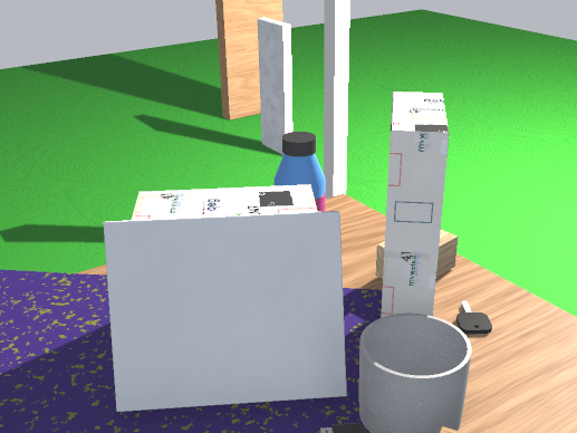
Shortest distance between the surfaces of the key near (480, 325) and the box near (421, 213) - 1.0 in
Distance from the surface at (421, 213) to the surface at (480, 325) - 6.4 in
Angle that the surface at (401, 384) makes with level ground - 90 deg
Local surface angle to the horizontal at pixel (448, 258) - 90 deg
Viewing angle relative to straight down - 65 deg
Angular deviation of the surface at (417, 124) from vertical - 90 deg
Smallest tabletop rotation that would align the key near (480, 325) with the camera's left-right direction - 88 deg
